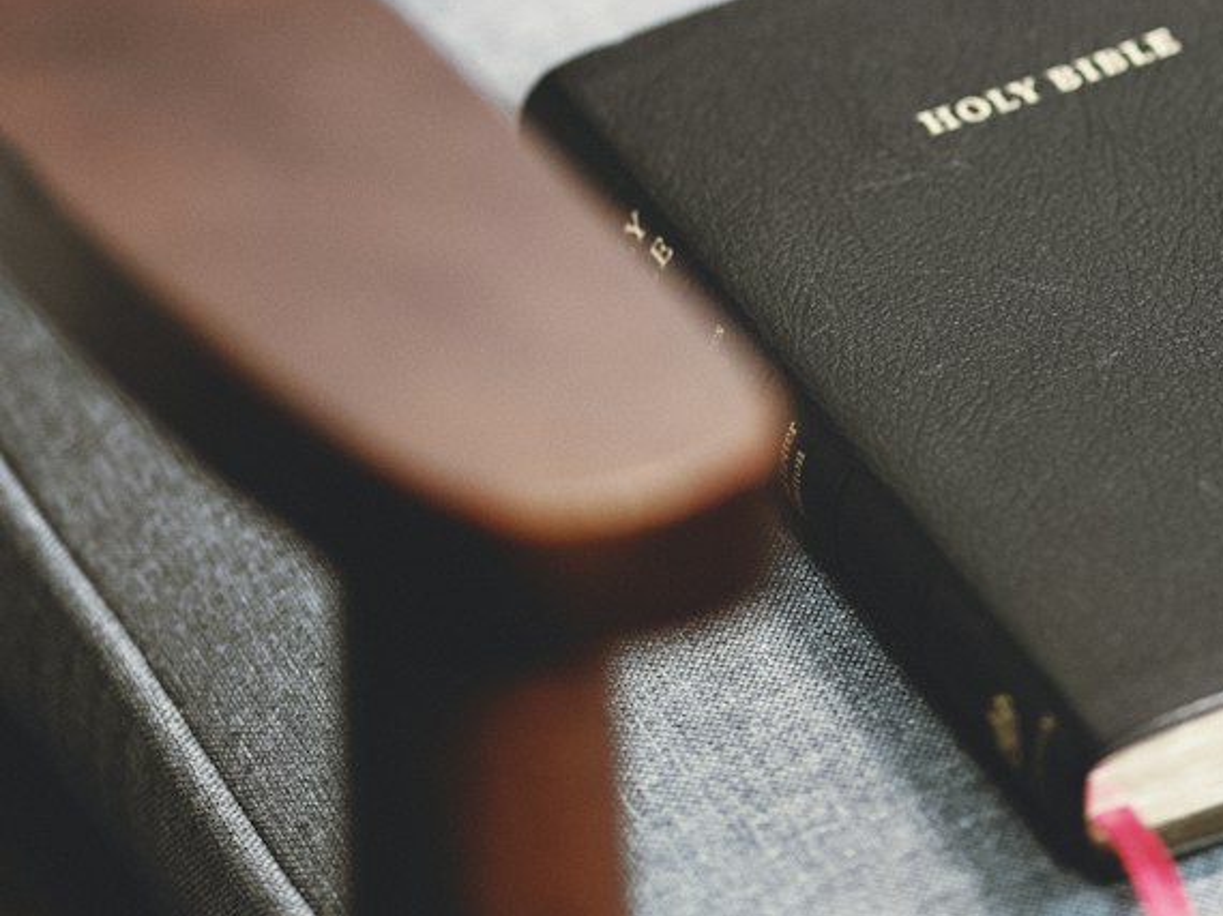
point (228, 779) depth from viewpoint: 0.65 m
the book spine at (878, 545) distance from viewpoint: 0.62 m
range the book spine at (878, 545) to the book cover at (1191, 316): 0.06 m
